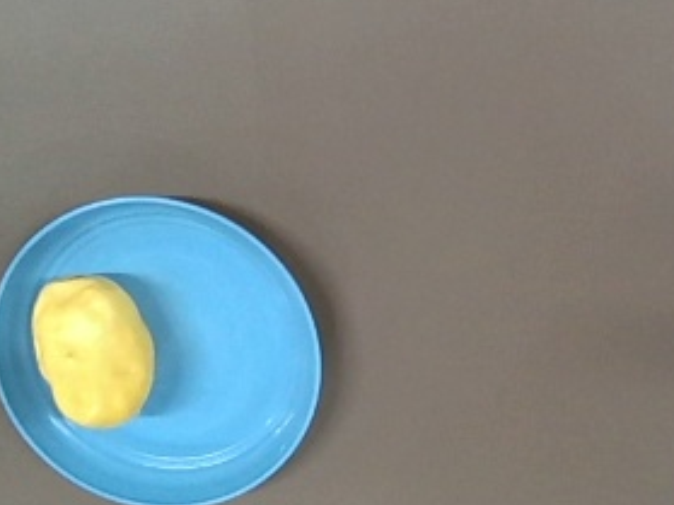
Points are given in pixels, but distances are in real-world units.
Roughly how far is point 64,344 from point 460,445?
24.0 cm

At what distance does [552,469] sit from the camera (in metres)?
0.575

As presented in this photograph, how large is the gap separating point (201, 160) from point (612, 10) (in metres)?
0.250

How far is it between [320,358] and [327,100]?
5.92 inches

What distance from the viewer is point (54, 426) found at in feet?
1.986

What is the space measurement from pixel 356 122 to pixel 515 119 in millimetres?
91

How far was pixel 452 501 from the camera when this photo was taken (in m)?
0.590

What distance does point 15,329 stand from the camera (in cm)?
59.1

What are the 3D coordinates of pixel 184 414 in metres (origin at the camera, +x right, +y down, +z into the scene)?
(-0.092, 0.100, 0.597)

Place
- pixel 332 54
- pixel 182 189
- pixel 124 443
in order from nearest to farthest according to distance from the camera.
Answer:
1. pixel 332 54
2. pixel 182 189
3. pixel 124 443

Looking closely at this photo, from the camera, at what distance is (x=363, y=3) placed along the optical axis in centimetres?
51.9

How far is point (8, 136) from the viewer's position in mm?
571

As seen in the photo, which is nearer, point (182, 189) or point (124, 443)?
point (182, 189)

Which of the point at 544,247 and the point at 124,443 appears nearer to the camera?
the point at 544,247

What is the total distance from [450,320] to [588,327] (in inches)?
3.24

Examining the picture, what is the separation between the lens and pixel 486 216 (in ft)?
1.772

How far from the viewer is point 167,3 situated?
53.6 cm

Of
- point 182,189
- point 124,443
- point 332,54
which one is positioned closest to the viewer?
point 332,54

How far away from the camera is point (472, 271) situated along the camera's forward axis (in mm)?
550

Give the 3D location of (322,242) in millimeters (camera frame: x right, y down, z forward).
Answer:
(-7, -6, 559)

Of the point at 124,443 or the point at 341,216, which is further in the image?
the point at 124,443

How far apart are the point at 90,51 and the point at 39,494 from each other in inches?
11.30

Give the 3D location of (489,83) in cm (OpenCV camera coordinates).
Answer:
(8.6, -9.6, 52.0)
